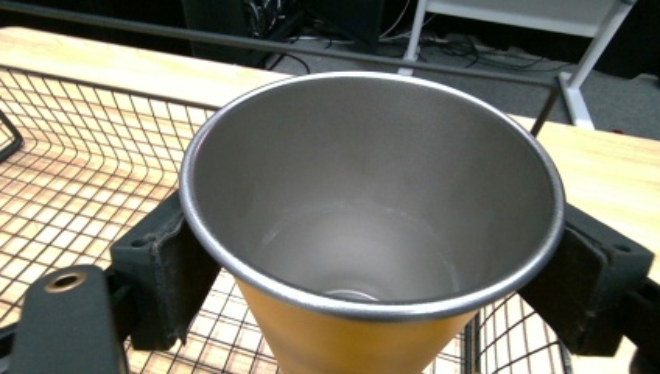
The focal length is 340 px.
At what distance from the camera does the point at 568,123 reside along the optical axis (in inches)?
53.55

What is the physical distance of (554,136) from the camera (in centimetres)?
30.4

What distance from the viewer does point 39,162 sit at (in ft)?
0.87

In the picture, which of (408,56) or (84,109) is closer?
(84,109)

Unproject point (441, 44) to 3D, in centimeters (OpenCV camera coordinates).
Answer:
(58.3, -74.2, 175.8)

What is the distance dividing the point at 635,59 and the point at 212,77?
201.2 cm

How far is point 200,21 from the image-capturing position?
1.37 metres

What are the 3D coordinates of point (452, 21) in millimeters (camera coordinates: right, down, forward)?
(664, -896, 1819)

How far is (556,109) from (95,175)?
1.66 meters

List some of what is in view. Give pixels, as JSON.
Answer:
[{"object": "metal cup", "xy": [366, 226]}]

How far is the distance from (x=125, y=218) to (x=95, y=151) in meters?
0.08

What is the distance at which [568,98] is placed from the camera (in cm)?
141.9

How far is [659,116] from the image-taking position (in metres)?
1.39

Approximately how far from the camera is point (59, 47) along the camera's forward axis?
393 millimetres

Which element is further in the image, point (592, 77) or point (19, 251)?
point (592, 77)

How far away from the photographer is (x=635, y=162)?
0.28 metres

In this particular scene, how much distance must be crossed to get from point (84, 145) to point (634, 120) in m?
1.82
